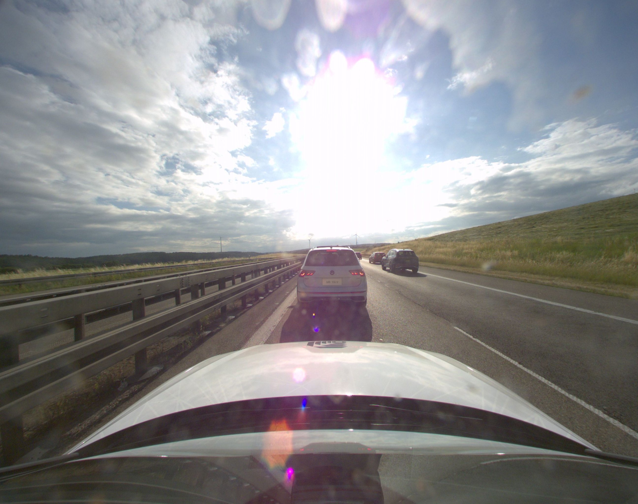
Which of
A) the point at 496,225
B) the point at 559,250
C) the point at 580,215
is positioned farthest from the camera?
the point at 496,225

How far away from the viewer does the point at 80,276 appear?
15651 millimetres

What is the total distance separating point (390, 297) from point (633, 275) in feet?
36.7

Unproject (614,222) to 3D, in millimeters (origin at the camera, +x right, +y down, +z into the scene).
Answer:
(37132, -3556, 30440)

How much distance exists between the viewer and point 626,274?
10.1 metres

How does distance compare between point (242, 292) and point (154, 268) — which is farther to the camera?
point (154, 268)

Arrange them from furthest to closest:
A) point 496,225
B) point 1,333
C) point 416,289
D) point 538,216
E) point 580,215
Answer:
point 496,225, point 538,216, point 580,215, point 416,289, point 1,333

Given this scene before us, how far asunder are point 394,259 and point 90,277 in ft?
67.9

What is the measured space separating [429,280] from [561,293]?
15.3 ft

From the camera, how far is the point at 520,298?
7472mm

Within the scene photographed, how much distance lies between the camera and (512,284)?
10359 millimetres

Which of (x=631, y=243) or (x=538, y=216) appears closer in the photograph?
(x=631, y=243)

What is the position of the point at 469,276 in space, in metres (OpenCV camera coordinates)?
(8.52, 1.47, 13.93)

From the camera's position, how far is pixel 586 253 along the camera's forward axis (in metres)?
18.4

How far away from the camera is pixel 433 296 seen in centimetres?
764

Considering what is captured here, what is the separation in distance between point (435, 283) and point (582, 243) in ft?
76.1

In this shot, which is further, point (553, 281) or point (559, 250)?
point (559, 250)

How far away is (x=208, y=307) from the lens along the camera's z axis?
4.34m

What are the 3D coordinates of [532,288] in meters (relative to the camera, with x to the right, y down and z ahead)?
(8.16, 1.46, 9.31)

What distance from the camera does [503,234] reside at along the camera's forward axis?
4637 cm

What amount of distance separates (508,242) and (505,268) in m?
21.0

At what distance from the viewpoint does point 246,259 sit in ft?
153

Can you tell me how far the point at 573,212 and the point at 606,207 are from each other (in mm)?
4771
